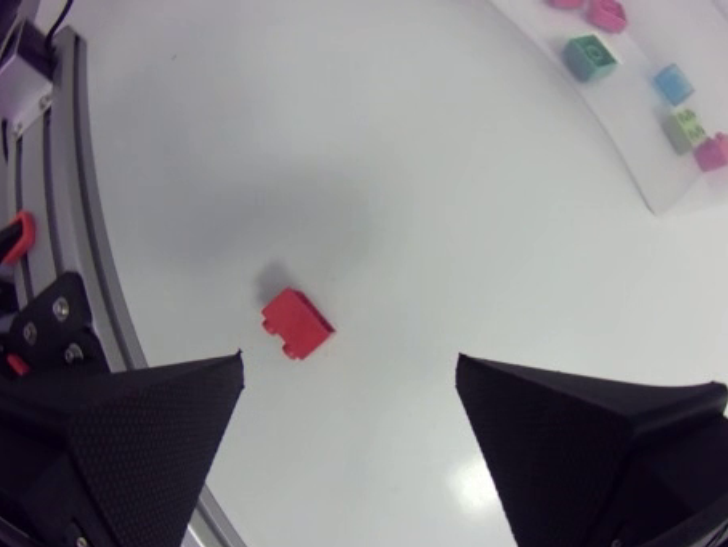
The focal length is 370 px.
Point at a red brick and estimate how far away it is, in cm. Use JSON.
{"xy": [295, 323], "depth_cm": 17.3}
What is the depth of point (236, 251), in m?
0.211
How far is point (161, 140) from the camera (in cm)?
22.5
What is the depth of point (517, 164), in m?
0.209
